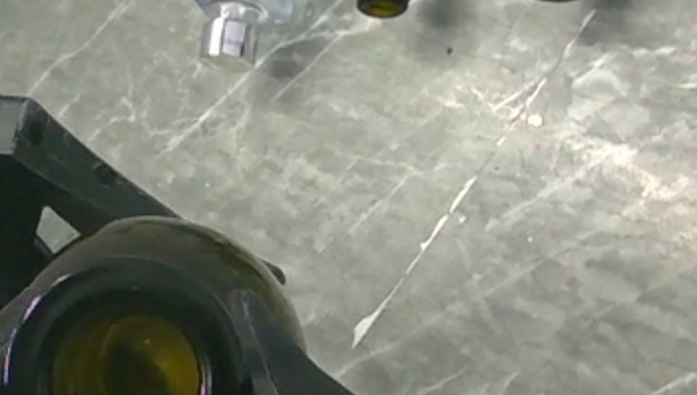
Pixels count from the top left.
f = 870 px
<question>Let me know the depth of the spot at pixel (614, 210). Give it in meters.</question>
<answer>0.437</answer>
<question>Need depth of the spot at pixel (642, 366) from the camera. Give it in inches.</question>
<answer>16.3</answer>
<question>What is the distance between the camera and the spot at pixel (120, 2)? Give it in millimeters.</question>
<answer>644</answer>
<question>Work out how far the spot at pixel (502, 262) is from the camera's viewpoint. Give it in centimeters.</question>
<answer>45.6</answer>
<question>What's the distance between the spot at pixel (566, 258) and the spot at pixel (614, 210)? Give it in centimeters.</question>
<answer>3.1</answer>
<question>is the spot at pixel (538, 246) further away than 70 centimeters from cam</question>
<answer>no</answer>
